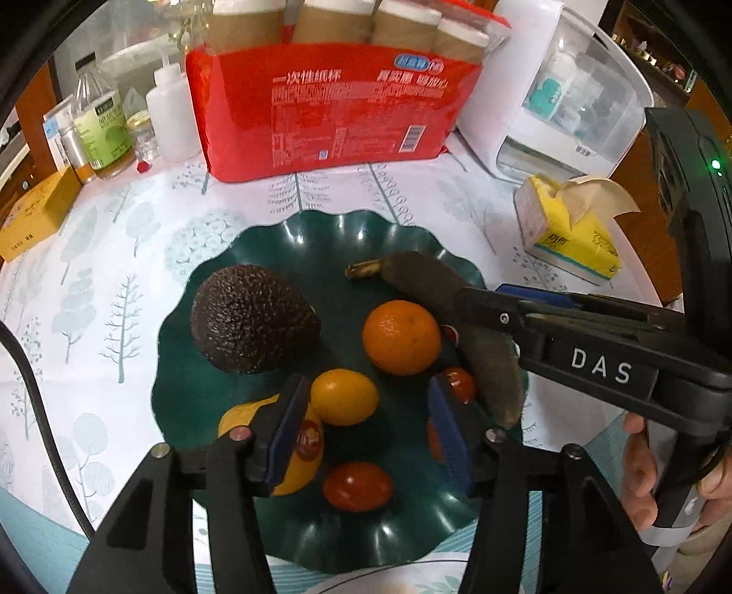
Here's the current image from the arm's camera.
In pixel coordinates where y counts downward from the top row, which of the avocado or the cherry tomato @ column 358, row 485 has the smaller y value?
The avocado
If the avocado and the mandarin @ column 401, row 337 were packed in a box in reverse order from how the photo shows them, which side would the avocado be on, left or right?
Right
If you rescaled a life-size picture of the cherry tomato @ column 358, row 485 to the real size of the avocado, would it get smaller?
No
